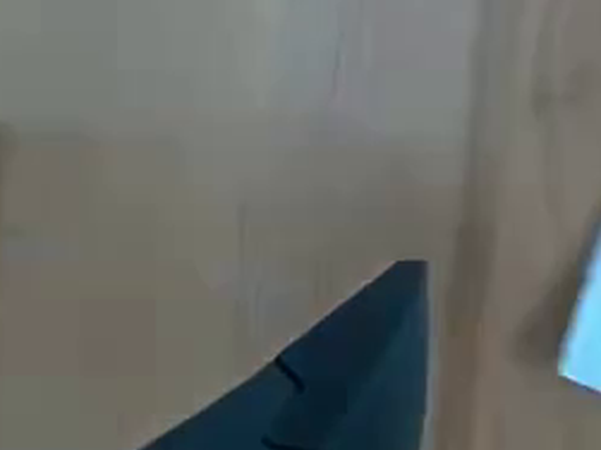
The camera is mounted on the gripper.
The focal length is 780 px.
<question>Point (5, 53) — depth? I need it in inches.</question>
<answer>It's 5.2 in away.</answer>
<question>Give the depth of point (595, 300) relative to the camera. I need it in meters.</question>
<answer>Its depth is about 0.120 m.</answer>
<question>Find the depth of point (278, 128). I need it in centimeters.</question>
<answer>12.6 cm.</answer>
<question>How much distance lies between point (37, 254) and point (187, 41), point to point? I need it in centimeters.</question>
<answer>Approximately 4.0 cm.</answer>
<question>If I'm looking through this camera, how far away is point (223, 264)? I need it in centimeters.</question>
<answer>Approximately 12.7 cm.</answer>
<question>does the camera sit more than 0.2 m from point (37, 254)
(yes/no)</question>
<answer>No</answer>
